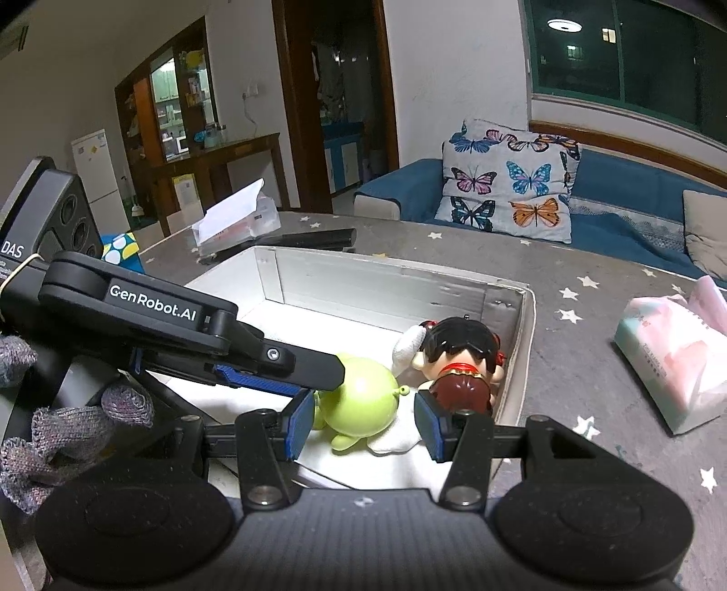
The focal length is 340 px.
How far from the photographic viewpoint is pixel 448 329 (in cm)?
22.3

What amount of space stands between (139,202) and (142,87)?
155.2 cm

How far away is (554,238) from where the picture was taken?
3.935 feet

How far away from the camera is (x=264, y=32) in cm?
176.8

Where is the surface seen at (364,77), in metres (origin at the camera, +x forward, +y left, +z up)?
(3.170, -0.013, 2.714)

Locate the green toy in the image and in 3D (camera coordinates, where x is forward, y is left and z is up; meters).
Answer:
(363, 400), at (0.182, 0.000, -0.047)

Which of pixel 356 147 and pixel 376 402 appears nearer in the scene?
pixel 376 402

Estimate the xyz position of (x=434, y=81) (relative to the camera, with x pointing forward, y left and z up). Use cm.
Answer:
(156.2, -40.3, 133.2)

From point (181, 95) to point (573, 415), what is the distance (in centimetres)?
381.9

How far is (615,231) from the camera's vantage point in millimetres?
1237

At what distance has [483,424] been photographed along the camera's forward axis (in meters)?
0.087

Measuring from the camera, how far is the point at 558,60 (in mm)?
1521

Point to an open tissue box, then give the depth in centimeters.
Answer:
(236, 218), 44.9 centimeters

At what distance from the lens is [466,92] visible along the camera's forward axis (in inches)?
60.03

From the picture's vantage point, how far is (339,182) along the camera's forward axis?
10.296 ft

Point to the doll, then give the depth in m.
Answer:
(459,359), 0.209 m

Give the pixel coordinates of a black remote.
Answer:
(295, 239)

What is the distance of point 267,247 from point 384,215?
983mm

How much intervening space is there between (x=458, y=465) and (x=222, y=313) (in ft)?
0.305

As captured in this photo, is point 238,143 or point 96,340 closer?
point 96,340

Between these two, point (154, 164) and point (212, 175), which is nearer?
point (212, 175)
